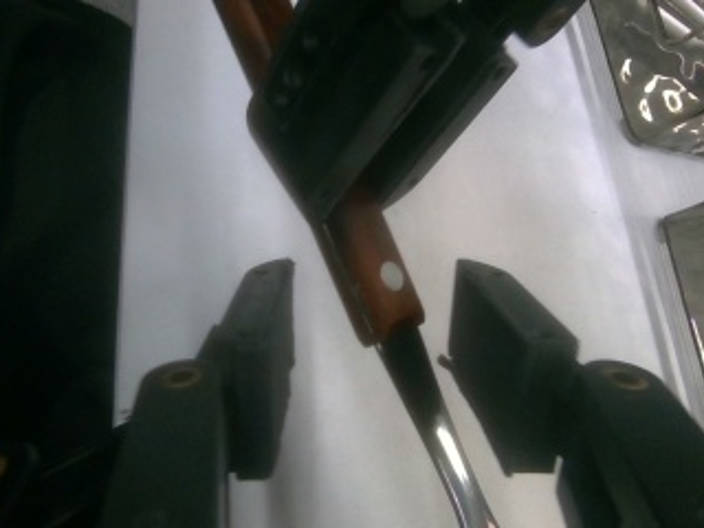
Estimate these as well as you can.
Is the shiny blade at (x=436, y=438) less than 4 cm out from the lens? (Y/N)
N.
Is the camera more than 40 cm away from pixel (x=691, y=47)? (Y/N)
N.
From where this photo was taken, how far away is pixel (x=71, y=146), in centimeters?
Its depth is about 18.1 cm.
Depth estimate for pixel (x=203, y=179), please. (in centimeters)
Pixel (x=203, y=179) sits about 14.2 cm away.
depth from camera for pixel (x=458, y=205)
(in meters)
Roughly 0.188 m.
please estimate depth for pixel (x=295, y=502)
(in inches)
Its depth is about 5.0 in.
